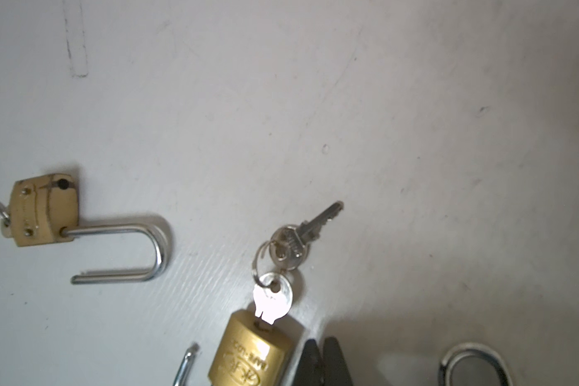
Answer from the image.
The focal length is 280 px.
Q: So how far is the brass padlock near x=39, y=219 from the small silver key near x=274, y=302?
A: Somewhere around 12 cm.
